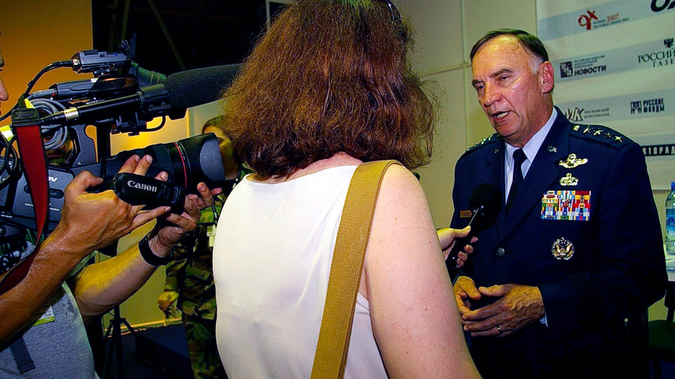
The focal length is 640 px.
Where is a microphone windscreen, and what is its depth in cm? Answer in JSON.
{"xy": [199, 85], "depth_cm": 97.1}
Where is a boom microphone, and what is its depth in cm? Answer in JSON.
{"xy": [155, 98], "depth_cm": 93.0}
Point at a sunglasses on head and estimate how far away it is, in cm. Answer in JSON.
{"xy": [389, 7], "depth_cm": 81.9}
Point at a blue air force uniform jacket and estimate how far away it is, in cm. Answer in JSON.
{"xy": [565, 246], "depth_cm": 134.9}
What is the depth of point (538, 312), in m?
1.27
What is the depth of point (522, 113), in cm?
148.3
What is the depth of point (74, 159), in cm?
91.1
